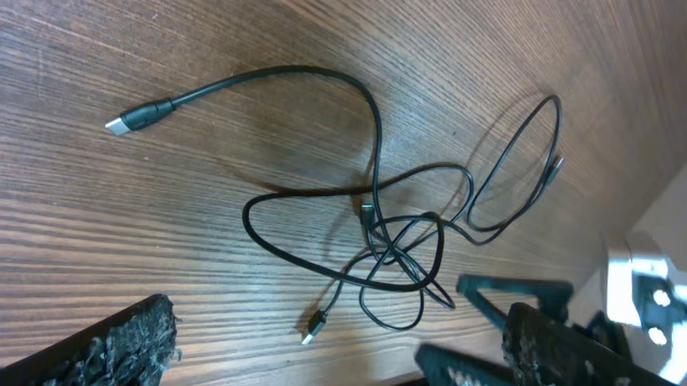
From where this photo was taken, how far away is the spot at x=352, y=135?
roughly 8.7 inches
nearer the camera? the spot at x=198, y=78 or the spot at x=639, y=135
the spot at x=198, y=78
What distance is the spot at x=519, y=196 from the camera at?
roughly 14.9 inches
Work out whether the spot at x=647, y=192 or the spot at x=184, y=343 is the more distant one.
the spot at x=647, y=192
What depth does the camera see the spot at x=556, y=227 at?
roughly 19.1 inches
need distance the spot at x=519, y=196 to the spot at x=647, y=192
roughly 17.2 inches
